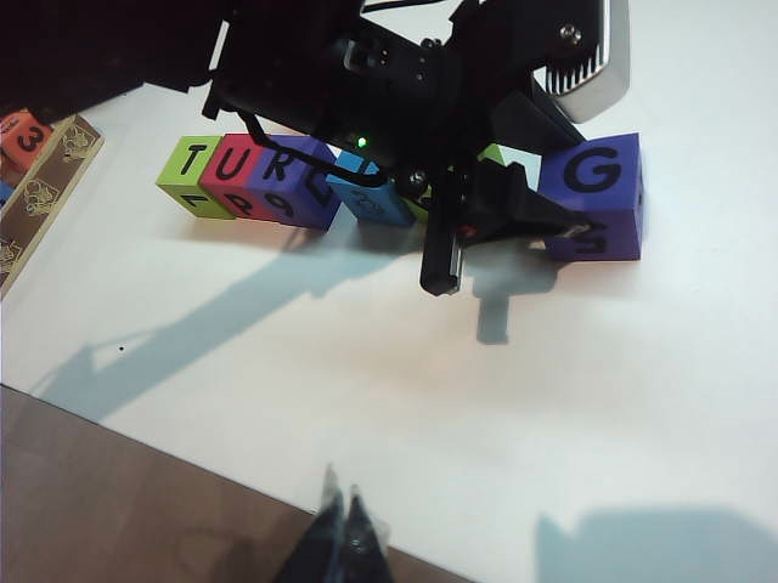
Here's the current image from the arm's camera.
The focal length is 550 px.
With pixel x increasing to the right, is the purple end block at (596, 176)'s x-coordinate minus the image centre's x negative or positive?
positive
From which side of the photo should a sideways-moving cover start so that the blue block at (377, 205) stays visible longer than the red block at (234, 163), left or right?
left
If a torch held at the camera lights two identical objects, which ends up lit more weakly, the purple end block at (596, 176) or the red block at (234, 163)?
the red block
If a sideways scanning beam hits the blue block at (377, 205) after the red block at (234, 163), is it travelling toward the right or left?
right
Suppose the picture is rotated 270 degrees counterclockwise. Is the purple end block at (596, 176) then in the bottom or top half?
bottom
